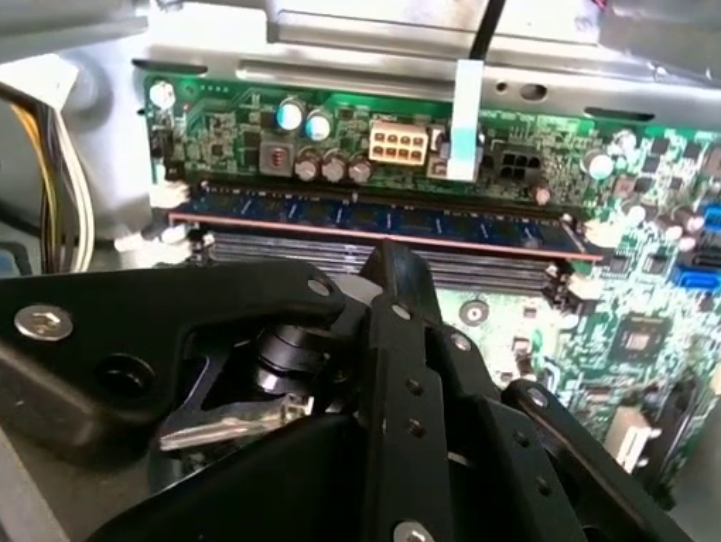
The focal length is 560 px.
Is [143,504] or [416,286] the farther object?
[416,286]

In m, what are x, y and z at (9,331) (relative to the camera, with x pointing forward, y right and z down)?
(0.066, -0.041, 0.007)

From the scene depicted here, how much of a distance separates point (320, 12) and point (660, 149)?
0.126 meters

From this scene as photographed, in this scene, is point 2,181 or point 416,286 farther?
point 2,181

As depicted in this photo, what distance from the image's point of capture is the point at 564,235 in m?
0.184

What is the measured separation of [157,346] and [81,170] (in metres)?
0.158

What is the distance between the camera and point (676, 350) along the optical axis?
0.232 m

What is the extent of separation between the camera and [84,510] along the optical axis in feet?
0.201

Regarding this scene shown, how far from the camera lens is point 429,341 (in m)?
0.123

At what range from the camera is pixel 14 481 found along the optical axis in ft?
0.210

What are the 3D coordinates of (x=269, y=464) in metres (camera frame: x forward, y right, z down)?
(0.072, -0.012, 0.025)

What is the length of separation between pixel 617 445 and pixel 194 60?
0.232 metres

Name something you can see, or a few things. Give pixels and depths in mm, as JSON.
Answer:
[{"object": "ram", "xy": [376, 222], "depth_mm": 179}]

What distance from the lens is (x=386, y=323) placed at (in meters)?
0.114

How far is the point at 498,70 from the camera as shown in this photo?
0.630ft

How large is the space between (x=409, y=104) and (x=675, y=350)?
0.154 meters

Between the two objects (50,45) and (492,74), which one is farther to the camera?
(492,74)

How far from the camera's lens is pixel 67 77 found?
165 mm
